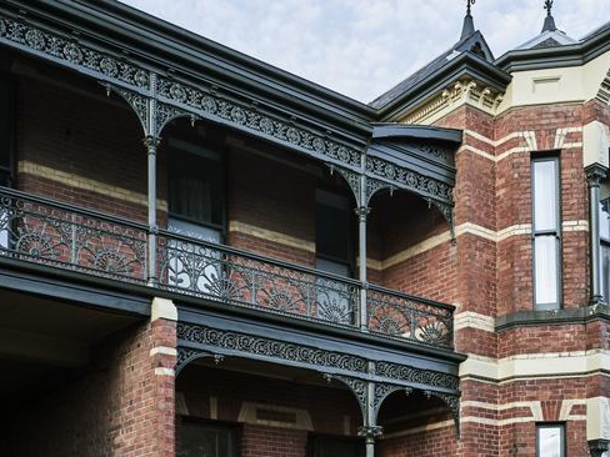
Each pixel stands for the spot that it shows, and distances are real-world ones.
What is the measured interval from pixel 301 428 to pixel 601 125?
6281mm

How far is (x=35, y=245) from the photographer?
12.1 metres

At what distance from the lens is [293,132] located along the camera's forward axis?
532 inches

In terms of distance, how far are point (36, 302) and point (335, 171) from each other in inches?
185

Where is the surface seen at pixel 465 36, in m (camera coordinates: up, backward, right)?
(3.51, -18.74, 2.94)

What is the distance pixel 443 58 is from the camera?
17499 millimetres

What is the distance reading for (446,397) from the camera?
570 inches

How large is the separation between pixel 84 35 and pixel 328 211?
19.5 feet

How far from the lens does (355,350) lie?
13.4m

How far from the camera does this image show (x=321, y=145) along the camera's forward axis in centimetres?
1385

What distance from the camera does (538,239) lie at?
15.2 metres

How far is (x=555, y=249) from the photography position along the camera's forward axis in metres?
15.0

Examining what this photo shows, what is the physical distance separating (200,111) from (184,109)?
255mm

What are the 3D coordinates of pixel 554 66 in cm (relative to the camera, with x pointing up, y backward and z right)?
(243, -1540, 375)

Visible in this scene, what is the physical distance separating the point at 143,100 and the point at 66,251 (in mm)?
2222

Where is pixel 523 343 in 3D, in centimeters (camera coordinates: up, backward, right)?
(-166, -1469, 313)

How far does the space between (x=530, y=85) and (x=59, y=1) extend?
294 inches

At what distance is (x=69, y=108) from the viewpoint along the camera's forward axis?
525 inches

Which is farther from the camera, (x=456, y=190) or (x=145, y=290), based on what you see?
(x=456, y=190)

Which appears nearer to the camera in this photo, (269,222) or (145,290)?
(145,290)
